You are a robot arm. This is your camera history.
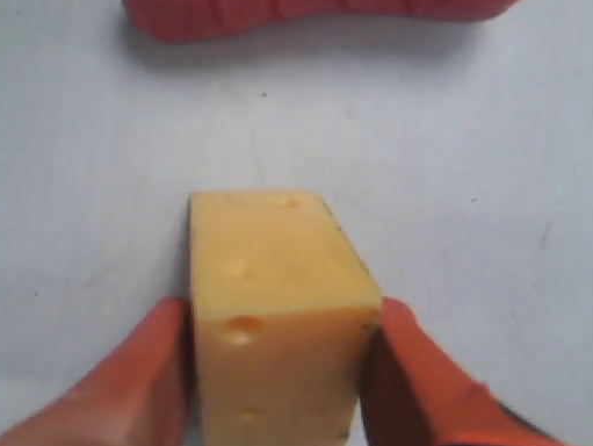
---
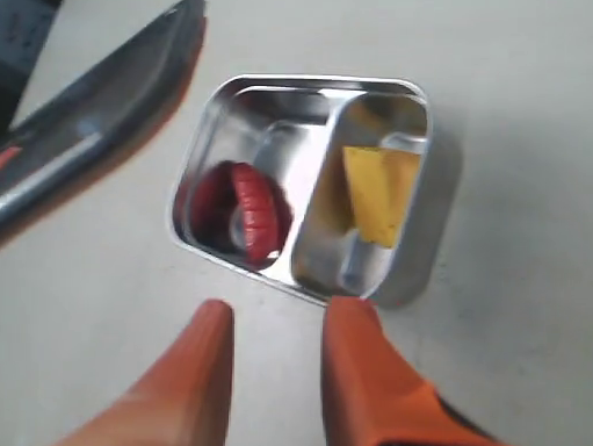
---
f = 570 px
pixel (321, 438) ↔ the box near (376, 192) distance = 16.6cm.
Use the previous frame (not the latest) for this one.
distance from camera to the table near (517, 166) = 16.4cm.
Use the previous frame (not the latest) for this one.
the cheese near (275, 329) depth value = 9.8cm.
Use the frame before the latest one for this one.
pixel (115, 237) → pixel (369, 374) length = 7.0cm.
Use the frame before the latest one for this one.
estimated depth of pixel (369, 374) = 11.0cm.
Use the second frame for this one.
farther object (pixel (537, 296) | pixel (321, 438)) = Pixel (321, 438).
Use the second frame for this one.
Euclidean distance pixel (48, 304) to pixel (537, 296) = 55.6cm.
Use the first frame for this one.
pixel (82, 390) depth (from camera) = 8.1cm.
